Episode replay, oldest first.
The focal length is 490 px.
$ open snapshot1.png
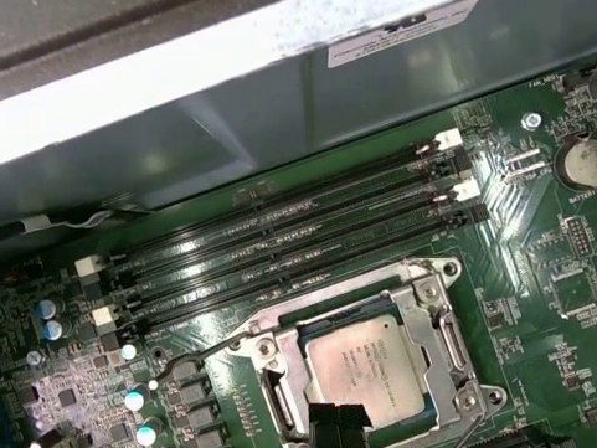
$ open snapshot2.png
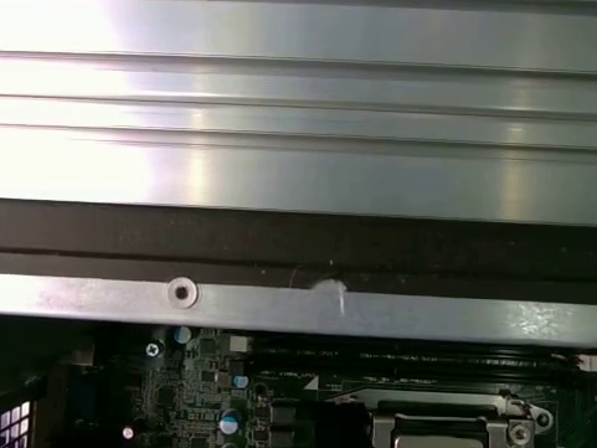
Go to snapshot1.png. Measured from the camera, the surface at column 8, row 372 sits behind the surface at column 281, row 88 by 10.4cm.
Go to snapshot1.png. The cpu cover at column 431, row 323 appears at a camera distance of 19.7cm.
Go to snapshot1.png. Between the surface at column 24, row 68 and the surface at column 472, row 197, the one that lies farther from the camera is the surface at column 472, row 197.
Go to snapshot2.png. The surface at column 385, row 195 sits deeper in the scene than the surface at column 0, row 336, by 12.4cm.
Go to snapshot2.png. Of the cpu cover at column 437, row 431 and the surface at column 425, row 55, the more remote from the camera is the surface at column 425, row 55.
